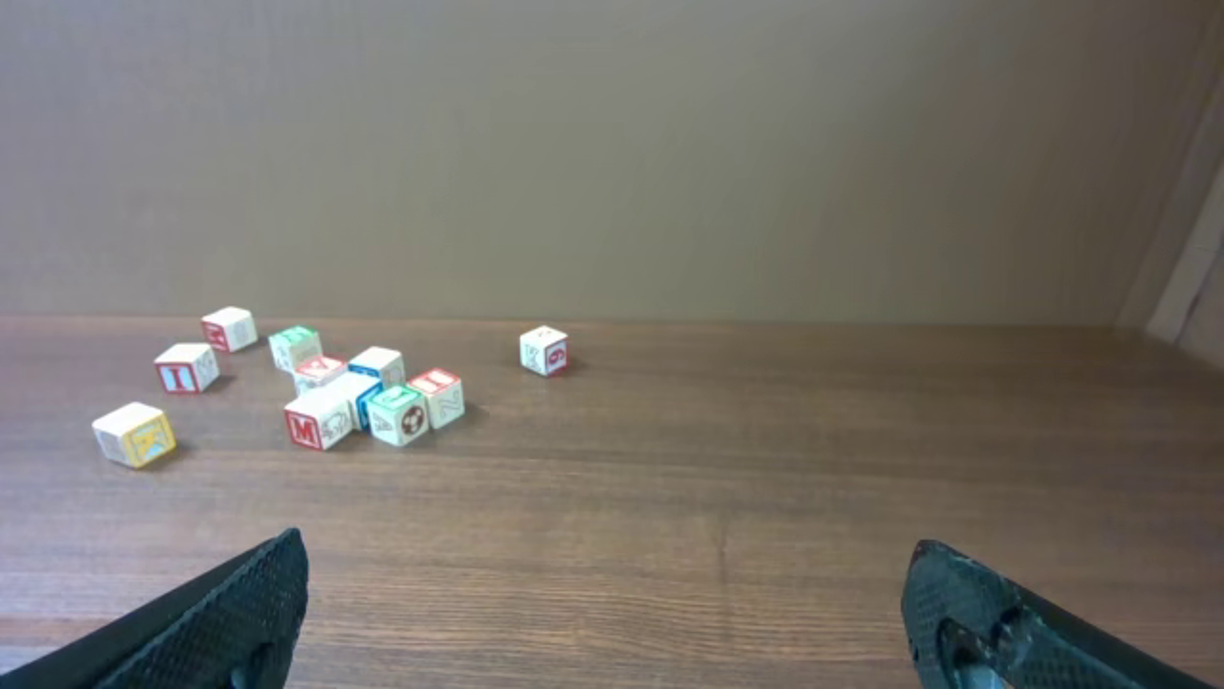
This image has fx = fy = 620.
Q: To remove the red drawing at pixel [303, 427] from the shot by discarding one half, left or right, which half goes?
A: left
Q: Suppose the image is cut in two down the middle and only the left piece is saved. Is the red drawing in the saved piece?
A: yes
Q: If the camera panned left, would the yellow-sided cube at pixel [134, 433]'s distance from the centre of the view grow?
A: no
